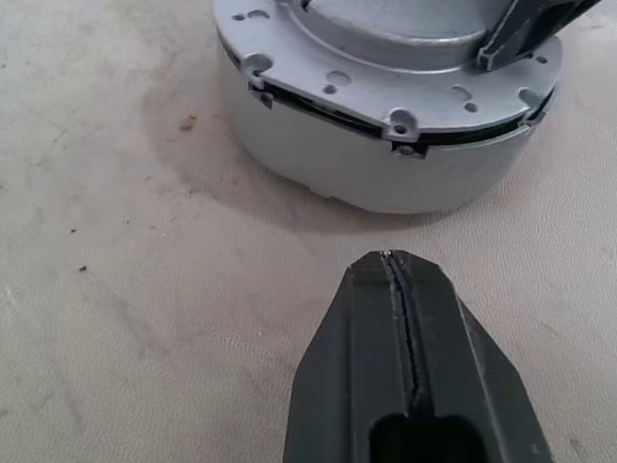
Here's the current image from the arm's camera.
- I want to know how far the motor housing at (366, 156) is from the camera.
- around 4.5in
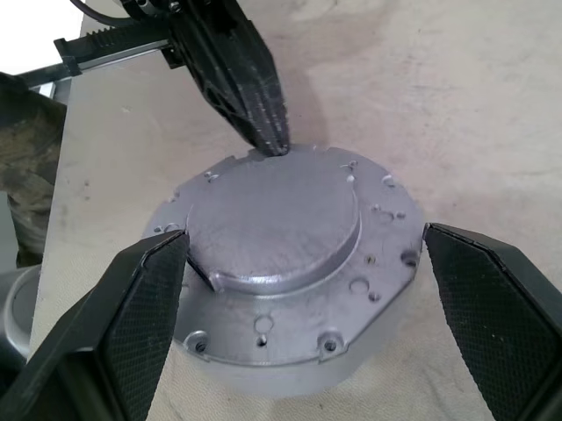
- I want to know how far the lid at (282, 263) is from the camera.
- around 3.8in
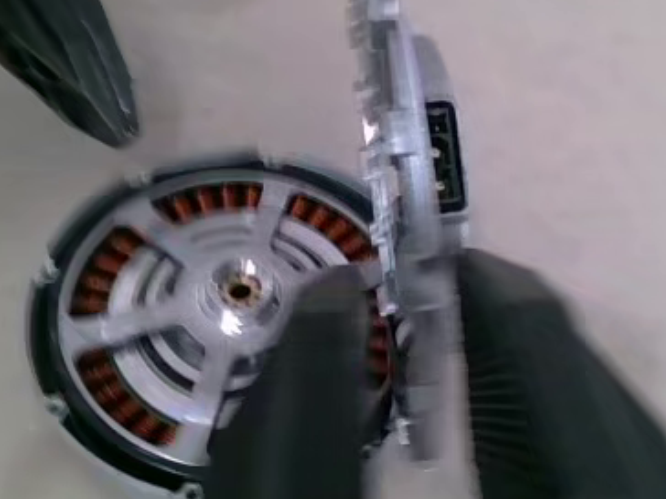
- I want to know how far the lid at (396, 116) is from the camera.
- around 4.0in
